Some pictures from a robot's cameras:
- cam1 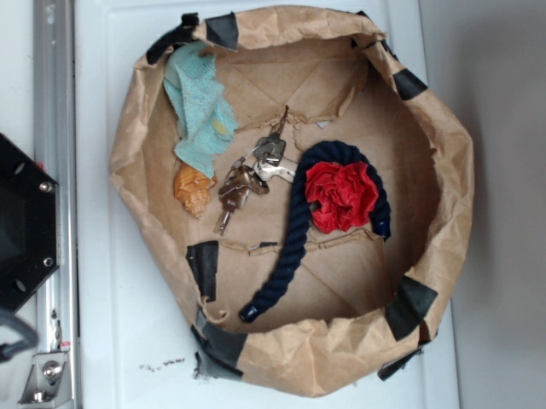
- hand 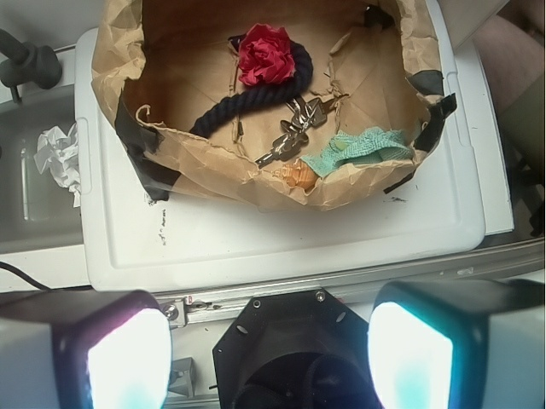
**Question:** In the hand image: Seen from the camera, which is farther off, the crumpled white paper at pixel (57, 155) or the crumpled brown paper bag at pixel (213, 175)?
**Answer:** The crumpled white paper.

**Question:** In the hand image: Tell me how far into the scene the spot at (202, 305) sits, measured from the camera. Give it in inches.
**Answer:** 11.3 inches.

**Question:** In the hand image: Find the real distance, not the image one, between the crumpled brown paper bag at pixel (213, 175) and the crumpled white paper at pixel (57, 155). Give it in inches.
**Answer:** 9.9 inches.

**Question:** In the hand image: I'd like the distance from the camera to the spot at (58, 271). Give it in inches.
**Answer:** 11.7 inches.

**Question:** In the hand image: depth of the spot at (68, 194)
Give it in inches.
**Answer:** 12.1 inches.

